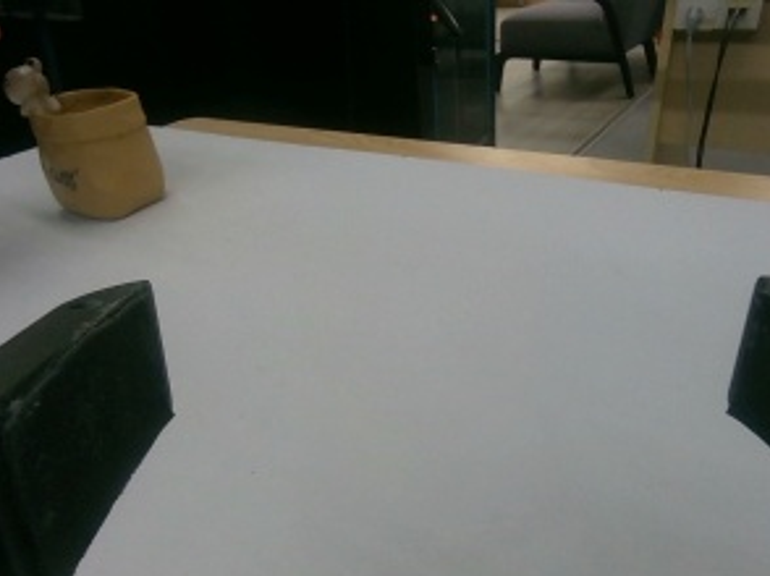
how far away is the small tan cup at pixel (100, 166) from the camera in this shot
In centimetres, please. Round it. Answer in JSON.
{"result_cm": 39}
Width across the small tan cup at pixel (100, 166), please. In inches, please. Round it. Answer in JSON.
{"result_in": 3}
